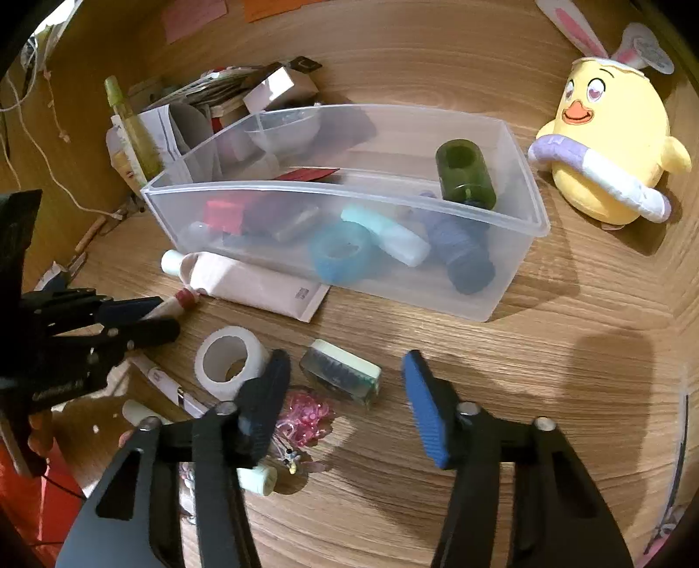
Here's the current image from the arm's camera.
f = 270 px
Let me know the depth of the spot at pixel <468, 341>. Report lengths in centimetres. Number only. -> 13.7
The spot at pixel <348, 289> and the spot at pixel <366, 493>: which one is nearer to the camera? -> spot at pixel <366, 493>
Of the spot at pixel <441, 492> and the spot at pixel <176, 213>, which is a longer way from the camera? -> spot at pixel <176, 213>
